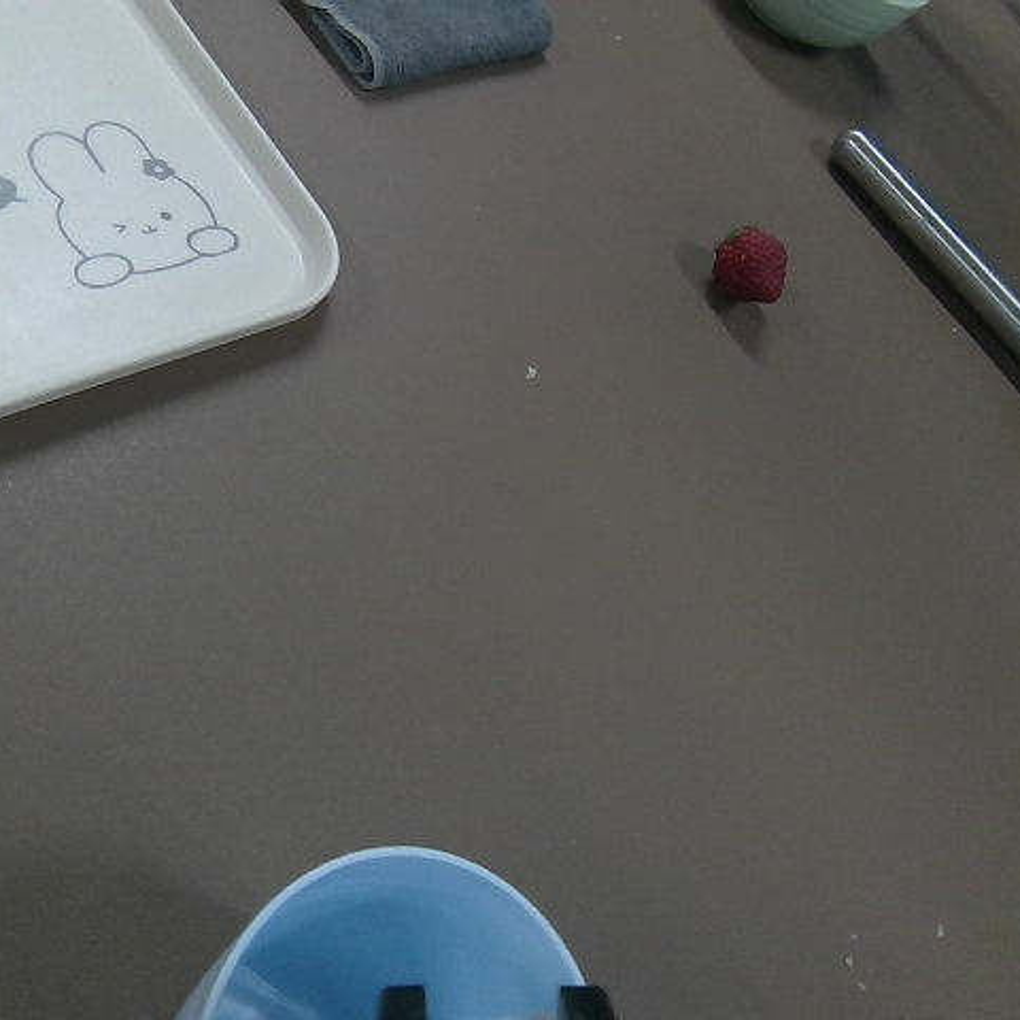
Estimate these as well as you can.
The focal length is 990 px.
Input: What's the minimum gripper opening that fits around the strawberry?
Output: 3.0 cm.
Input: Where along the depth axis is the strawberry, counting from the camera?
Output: 42.5 cm.
